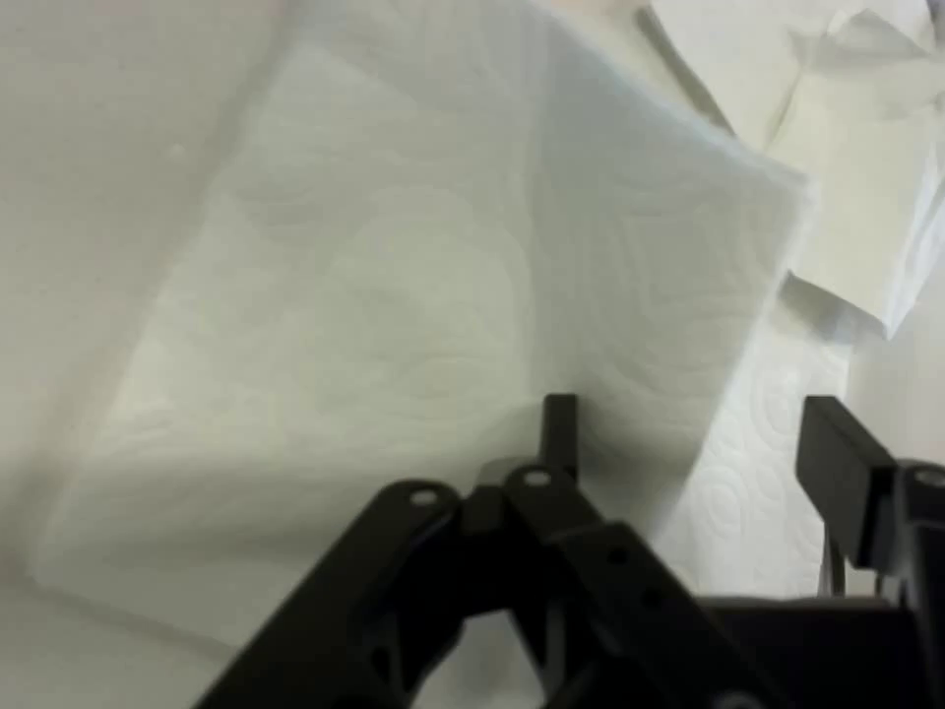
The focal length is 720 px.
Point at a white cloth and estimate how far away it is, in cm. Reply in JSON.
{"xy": [492, 237], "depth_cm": 17.5}
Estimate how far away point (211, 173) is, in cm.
16.4
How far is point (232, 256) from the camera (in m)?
0.169
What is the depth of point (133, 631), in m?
0.191
